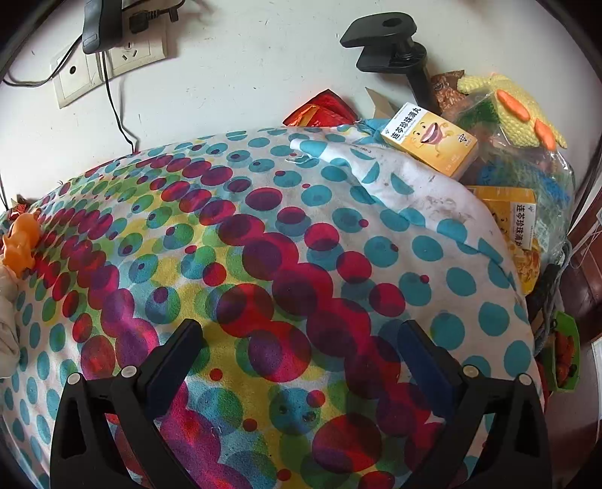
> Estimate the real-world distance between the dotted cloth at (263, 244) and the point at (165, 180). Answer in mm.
~137 millimeters
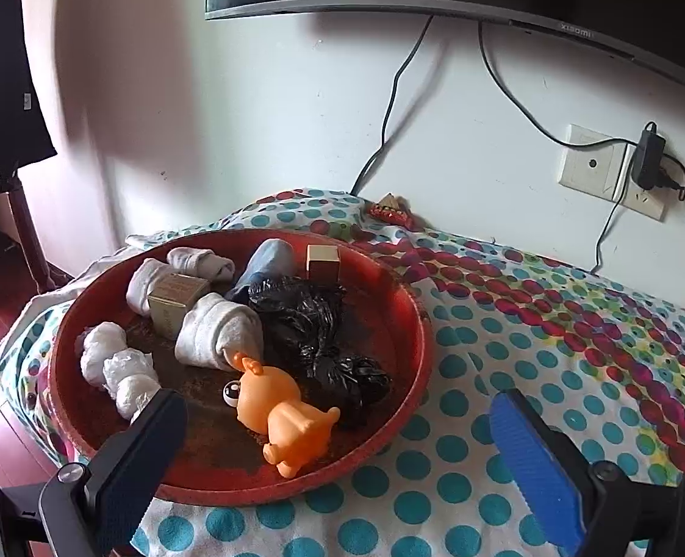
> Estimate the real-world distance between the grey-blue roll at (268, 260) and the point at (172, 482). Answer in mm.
~223 millimeters
